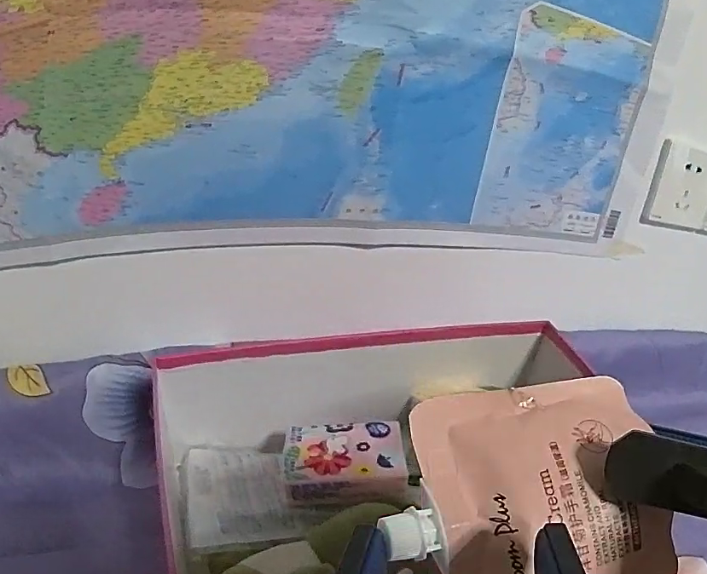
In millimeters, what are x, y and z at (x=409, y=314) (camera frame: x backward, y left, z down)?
(-434, -47, 23)

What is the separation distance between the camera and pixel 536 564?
98 millimetres

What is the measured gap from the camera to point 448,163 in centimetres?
38.2

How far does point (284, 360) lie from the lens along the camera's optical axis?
0.33 m

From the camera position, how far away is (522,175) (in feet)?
1.31

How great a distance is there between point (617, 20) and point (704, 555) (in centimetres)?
43.4

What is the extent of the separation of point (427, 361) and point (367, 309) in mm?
81

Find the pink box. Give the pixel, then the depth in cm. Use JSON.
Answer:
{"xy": [367, 344], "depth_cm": 34.0}

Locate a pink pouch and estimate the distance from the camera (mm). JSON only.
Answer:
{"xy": [521, 478], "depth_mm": 124}

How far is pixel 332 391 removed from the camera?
35.0 centimetres

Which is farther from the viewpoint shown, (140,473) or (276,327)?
(276,327)

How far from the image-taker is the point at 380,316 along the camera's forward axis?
428 millimetres

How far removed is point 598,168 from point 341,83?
0.23m

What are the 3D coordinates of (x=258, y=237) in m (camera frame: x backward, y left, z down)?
(-0.375, 0.068, -0.037)

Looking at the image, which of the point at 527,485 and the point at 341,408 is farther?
the point at 341,408

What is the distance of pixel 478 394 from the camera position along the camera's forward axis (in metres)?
0.14

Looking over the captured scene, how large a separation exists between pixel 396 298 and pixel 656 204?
0.26m

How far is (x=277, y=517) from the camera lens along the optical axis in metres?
0.29
